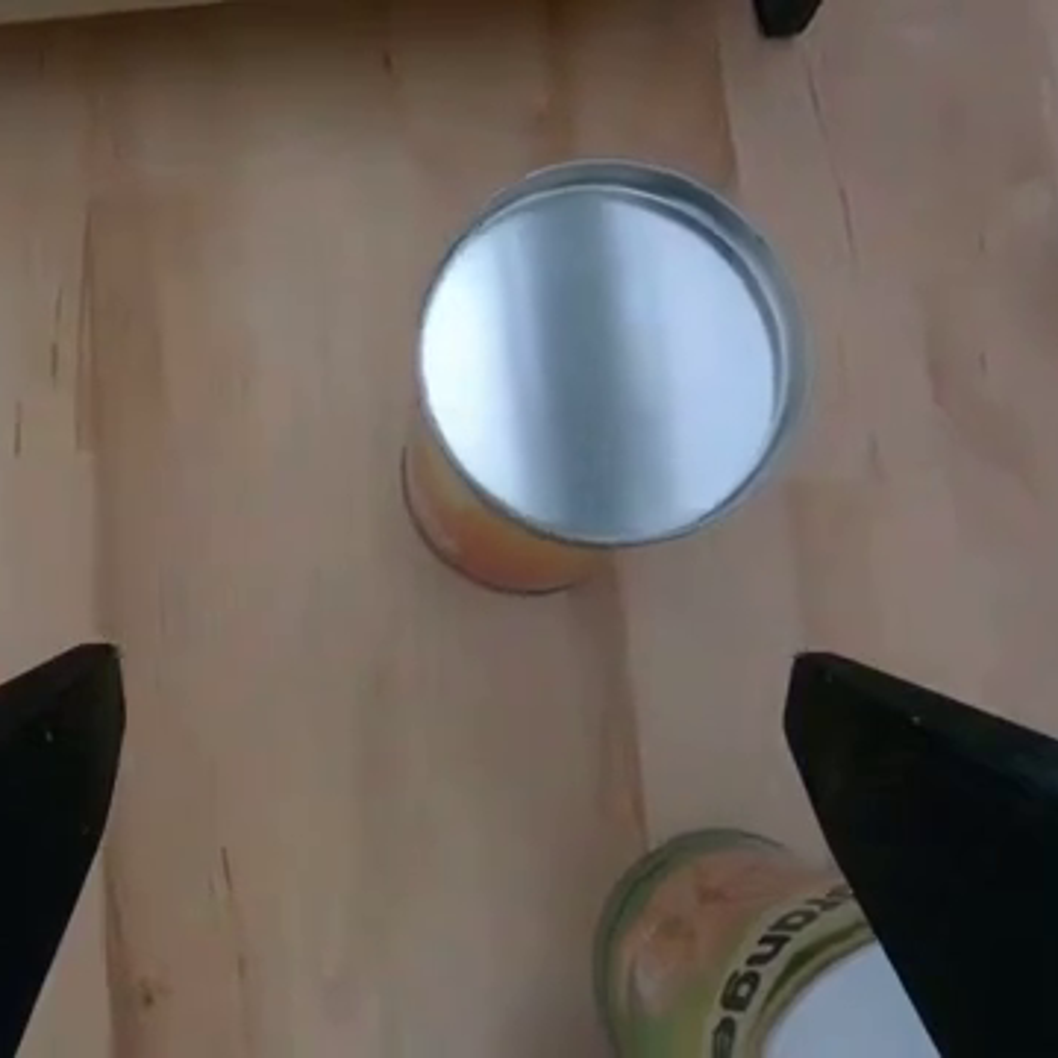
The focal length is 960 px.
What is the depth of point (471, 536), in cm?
20.6
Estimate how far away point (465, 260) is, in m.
0.164
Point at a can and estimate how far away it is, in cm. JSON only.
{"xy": [609, 333], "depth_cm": 16.3}
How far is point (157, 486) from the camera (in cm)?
25.5
